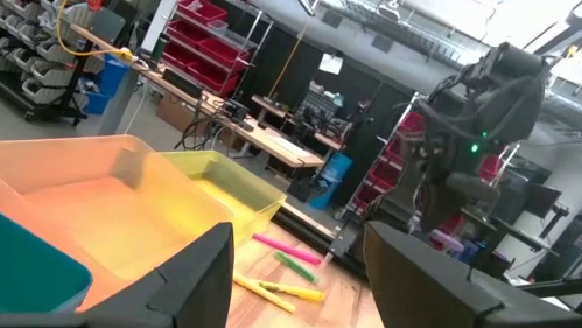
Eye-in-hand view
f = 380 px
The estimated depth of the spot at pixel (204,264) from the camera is 3 in.
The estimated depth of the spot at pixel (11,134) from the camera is 92 in.
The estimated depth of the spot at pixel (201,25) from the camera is 201 in.
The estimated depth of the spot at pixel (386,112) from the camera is 192 in.
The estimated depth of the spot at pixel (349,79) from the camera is 195 in.
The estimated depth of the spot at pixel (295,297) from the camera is 21 in.
